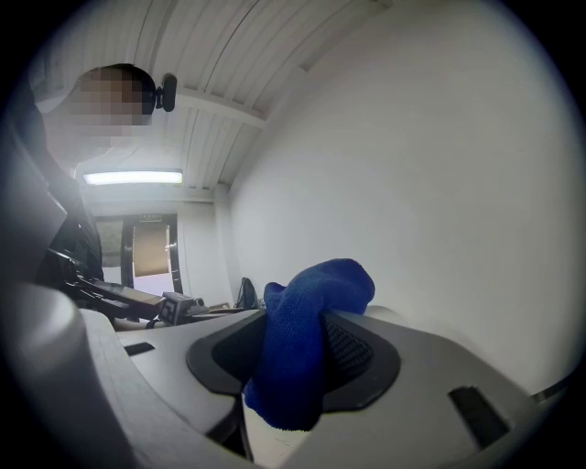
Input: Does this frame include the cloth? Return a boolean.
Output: True
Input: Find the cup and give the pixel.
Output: The camera can't see the cup from here.
